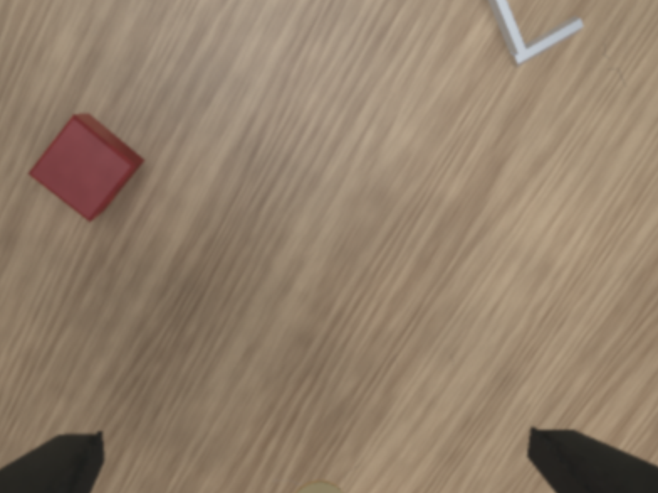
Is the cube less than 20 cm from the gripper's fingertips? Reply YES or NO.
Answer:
YES
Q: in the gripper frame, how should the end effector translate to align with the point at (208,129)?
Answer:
2.7 cm left / 4.7 cm up
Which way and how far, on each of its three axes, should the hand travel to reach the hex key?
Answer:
8.0 cm right / 8.6 cm up / 13.9 cm forward
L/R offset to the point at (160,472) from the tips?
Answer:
5.2 cm left
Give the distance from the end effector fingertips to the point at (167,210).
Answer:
14.7 cm
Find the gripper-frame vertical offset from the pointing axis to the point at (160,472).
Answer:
9.6 cm down
